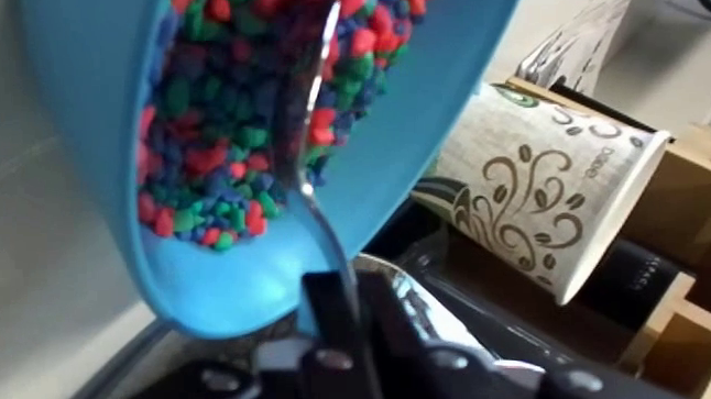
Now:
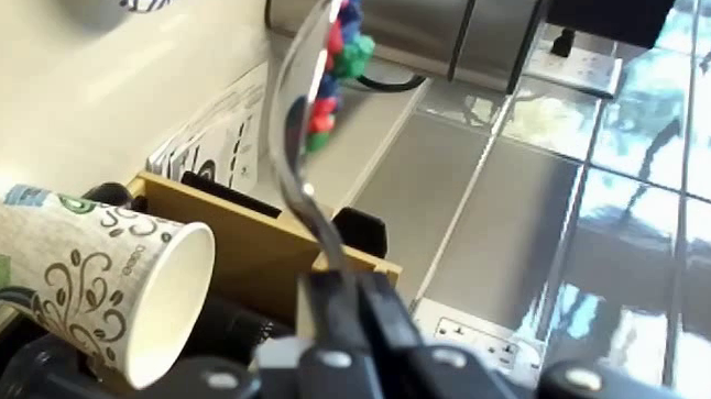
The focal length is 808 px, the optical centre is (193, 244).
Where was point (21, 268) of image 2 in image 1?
[453, 159]
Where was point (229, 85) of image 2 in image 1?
out of view
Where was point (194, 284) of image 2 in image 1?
[630, 200]
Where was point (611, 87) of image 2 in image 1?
out of view
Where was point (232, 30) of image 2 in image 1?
out of view
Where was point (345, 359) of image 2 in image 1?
on the gripper
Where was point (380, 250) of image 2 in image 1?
out of view
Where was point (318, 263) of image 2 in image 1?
out of view
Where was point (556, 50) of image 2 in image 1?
out of view
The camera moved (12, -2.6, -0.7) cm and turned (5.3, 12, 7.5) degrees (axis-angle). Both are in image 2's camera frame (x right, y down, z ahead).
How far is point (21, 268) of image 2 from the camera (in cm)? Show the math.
In image 1: (453, 159)
Lens distortion: small
Corrected for the turn = (453, 159) rotated by (-5.3, -12, -7.5) degrees = (267, 215)
Parallax in x = 267 - 21 = 246 px
Pixels from centre = 267 - 193 = 74 px
Depth = (focal length * move right - pixels from centre * move ahead) / parallax = (808 * 12 - 74 * (-0.7)) / 246 = (9696 - (-51.8)) / 246 = 9747.8 / 246 = 39.6 cm
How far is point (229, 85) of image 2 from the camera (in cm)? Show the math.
In image 1: out of view, so can't triangulate
Depth ~ 68.5 cm
